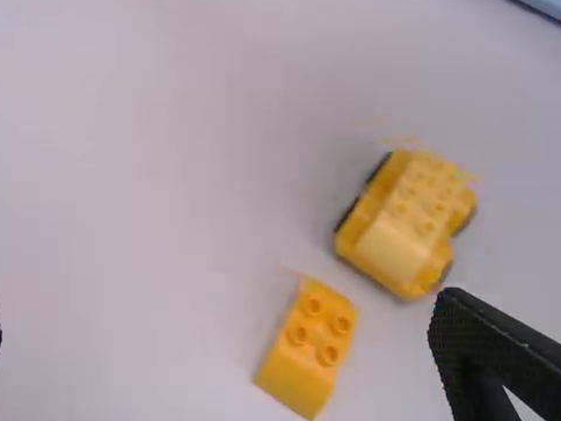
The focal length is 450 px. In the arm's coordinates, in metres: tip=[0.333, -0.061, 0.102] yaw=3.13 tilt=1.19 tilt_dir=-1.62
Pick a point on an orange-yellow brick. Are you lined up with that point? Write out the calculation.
Orange-yellow brick: pixel (297, 372)
Going straight down, the gripper lands: below the image
Gap right in the image ≈ 0.047 m
Gap up in the image ≈ 0.024 m
Image right, in the arm's axes = (cos(yaw), sin(yaw)) = (cos(3.13), sin(3.13)) = (-1.000, 0.012)
Image up, in the arm's axes = (-sin(yaw), cos(yaw)) = (-0.012, -1.000)
Move = gap right · image right + gap up · image up = 0.047 · (-1.000, 0.012) + 0.024 · (-0.012, -1.000) = (-0.047, -0.023) m
New position = tip + move = (0.333, -0.061) + (-0.047, -0.023) = (0.286, -0.084) m
Distance to move = √((-0.047)² + (-0.023)²) = 0.052 m
Lined up (within 0.02 m)? 0.052 ≥ 0.02, so no
